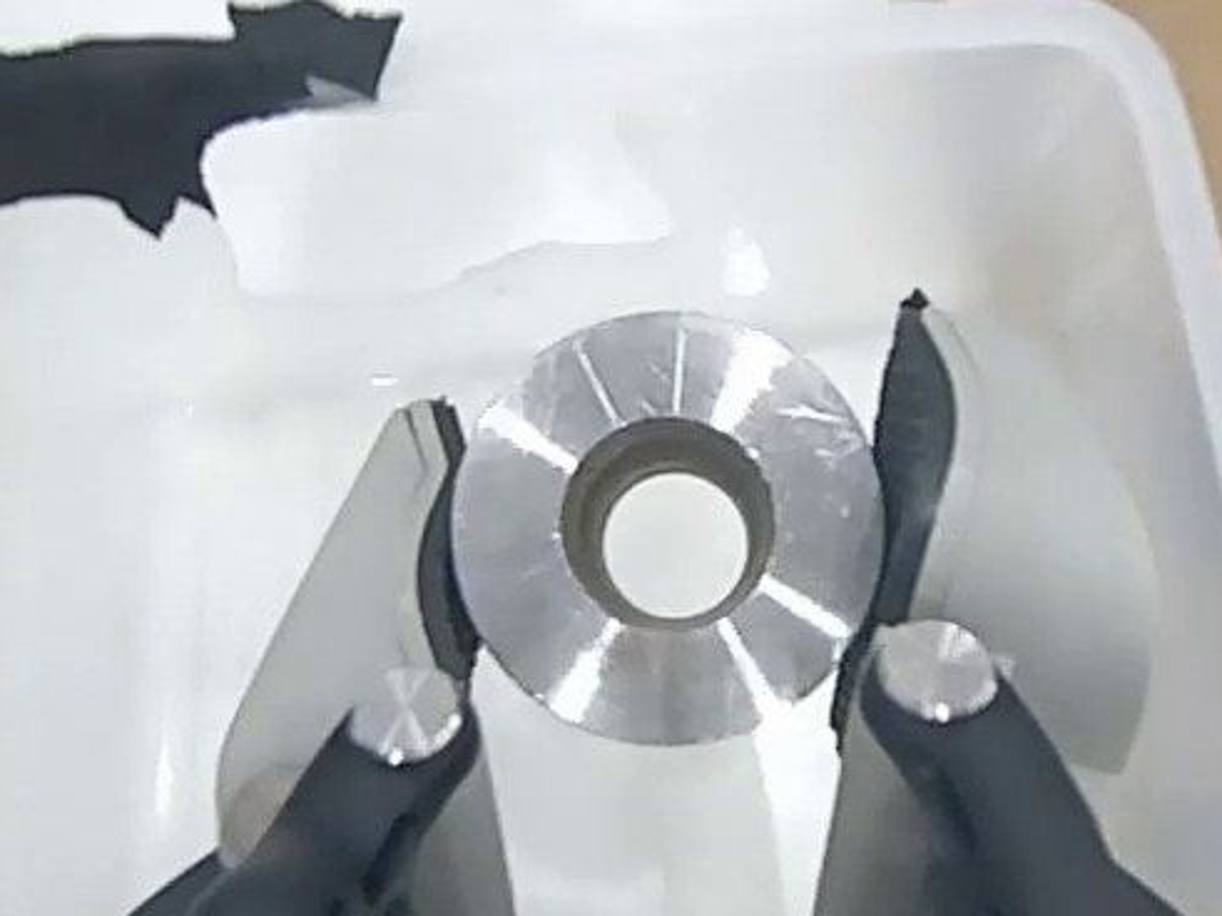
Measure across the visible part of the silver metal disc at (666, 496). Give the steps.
True size ~ 3.9 cm
Edges: (666, 312), (666, 743)
Size in pixels = 743 - 312 = 431 px
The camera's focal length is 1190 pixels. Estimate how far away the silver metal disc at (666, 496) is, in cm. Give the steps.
Distance from the camera = focal length * true size / size in pixels = 1190 * 3.9 / 431 = 10.8 cm
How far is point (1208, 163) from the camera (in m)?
0.28
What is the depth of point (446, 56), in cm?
17.6
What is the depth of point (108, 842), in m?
0.22
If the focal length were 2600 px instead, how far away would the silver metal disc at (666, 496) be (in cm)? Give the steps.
Distance from the camera = focal length * true size / size in pixels = 2600 * 3.9 / 431 = 23.5 cm
